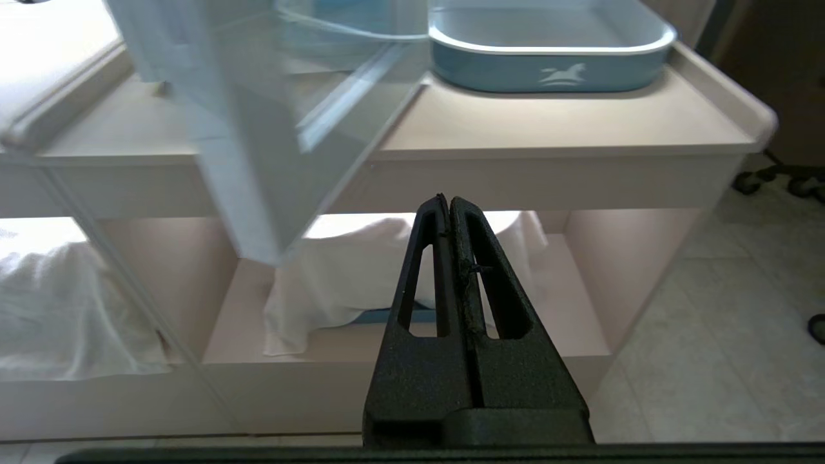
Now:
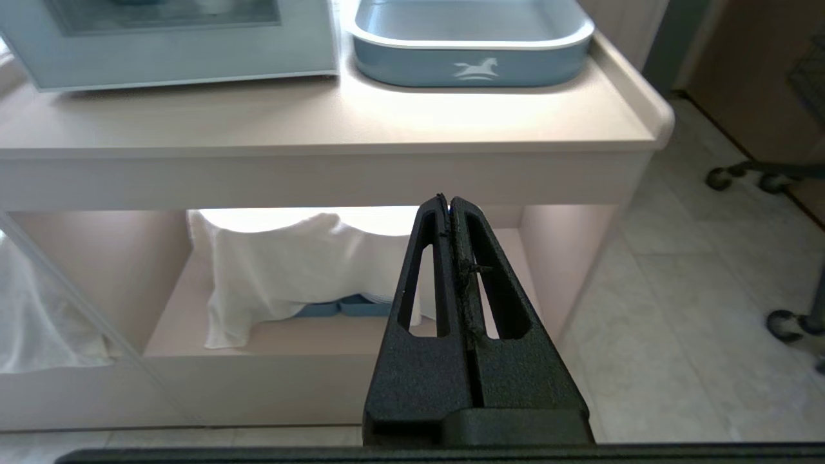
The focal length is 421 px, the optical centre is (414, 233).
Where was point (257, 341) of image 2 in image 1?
[315, 348]
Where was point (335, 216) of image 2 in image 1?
[401, 222]
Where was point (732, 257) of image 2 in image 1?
[767, 261]
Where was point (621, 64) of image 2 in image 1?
[708, 69]
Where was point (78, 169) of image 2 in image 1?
[176, 176]
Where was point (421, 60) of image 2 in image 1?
[508, 66]
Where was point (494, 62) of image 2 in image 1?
[581, 67]
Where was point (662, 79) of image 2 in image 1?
hidden
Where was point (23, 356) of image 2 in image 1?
[84, 363]
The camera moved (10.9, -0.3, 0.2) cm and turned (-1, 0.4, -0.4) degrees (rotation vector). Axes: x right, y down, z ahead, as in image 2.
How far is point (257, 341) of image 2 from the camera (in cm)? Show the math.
Same point in image 1: (315, 348)
Lens distortion: small
Without the rotation = (315, 348) rotated by (1, -0.4, 0.4) degrees = (312, 340)
Parallax in x = 312 - 257 = 55 px
Pixels from centre = 312 - 414 = -102 px
Depth = (focal length * move right - pixels from centre * move ahead) / parallax = (421 * 10.9 - (-102) * 0.2) / 55 = (4588.9 - (-20.4)) / 55 = 4609.3 / 55 = 83.8 cm
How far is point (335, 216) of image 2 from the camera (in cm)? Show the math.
Same point in image 1: (401, 222)
Lens distortion: small
Without the rotation = (401, 222) rotated by (1, -0.4, 0.4) degrees = (398, 215)
Parallax in x = 398 - 335 = 63 px
Pixels from centre = 398 - 414 = -16 px
Depth = (focal length * move right - pixels from centre * move ahead) / parallax = (421 * 10.9 - (-16) * 0.2) / 63 = (4588.9 - (-3.2)) / 63 = 4592.1 / 63 = 72.9 cm
